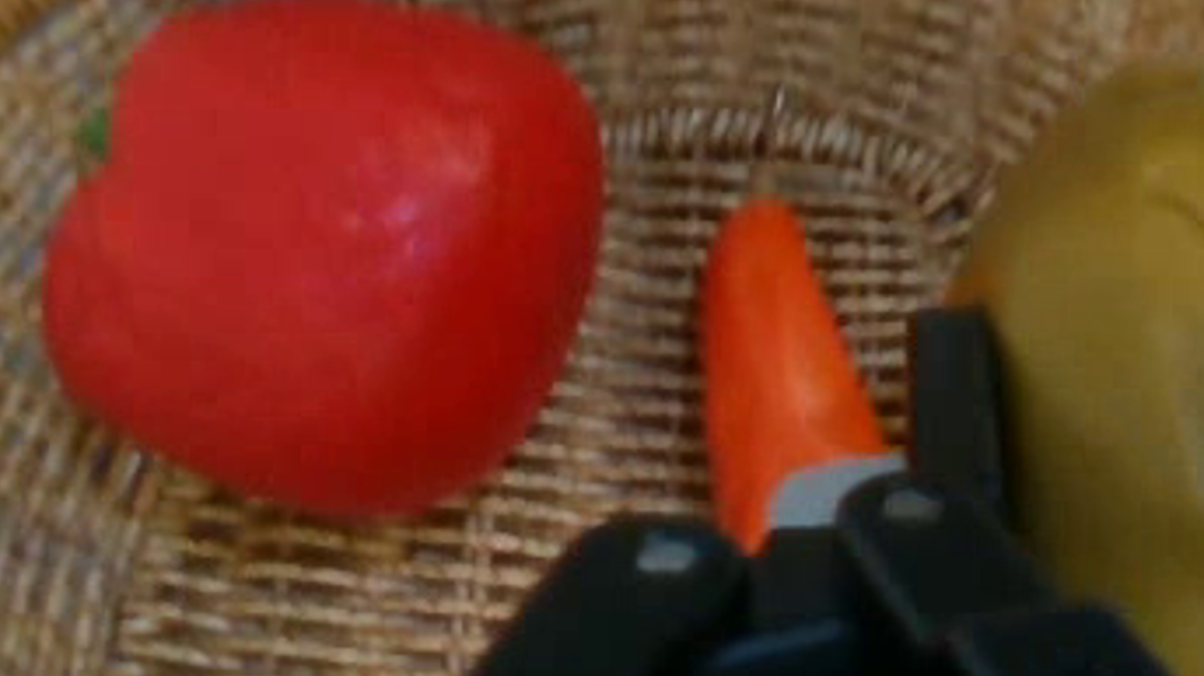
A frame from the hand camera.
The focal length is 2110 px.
Operator: Does the red pepper located at (316, 243) measure over 3.6 cm across? True or false?
Robot: True.
Operator: If you use the red pepper located at (316, 243) as a reference, is the long orange-red vegetable located at (768, 373) on the left or the right in the photo?
Robot: Right.
Operator: Which vertical direction in the image is the red pepper located at (316, 243) from the long orange-red vegetable located at (768, 373)? Answer up or down.
Robot: Up.
